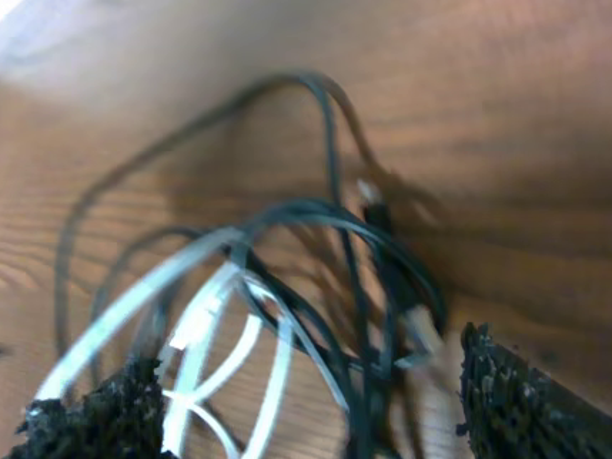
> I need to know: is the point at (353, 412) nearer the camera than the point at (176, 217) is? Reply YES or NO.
YES
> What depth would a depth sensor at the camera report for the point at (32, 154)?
40.5 centimetres
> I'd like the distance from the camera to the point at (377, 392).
15.7 centimetres
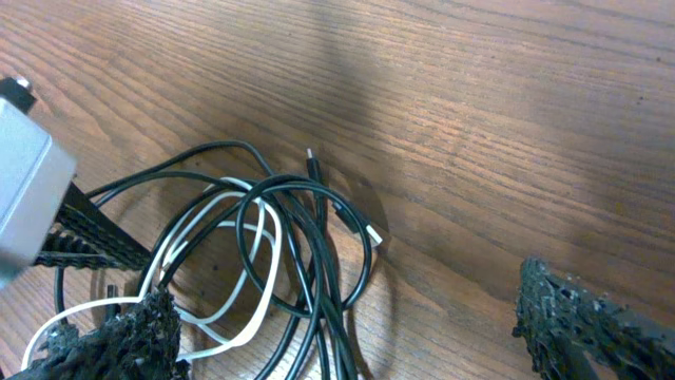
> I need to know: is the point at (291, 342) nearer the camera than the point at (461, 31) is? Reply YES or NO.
YES
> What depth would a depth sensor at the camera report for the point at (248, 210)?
23.1 centimetres
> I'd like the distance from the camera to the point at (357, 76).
25.4 centimetres
